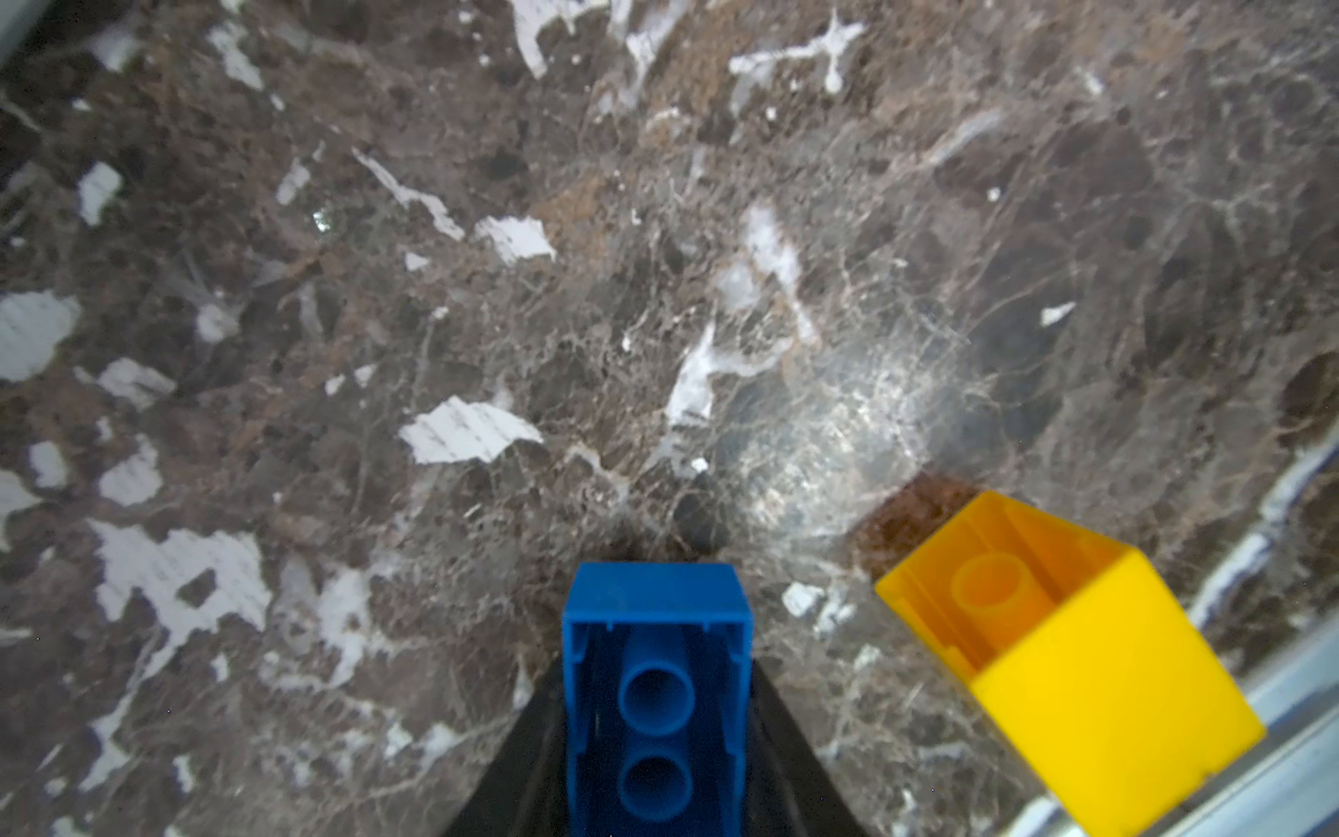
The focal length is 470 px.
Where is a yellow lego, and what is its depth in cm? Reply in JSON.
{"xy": [1043, 608], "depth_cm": 7.3}
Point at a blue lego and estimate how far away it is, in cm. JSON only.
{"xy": [625, 794], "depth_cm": 8.5}
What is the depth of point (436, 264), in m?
0.094
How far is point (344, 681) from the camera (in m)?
0.105
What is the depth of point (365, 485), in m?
0.099
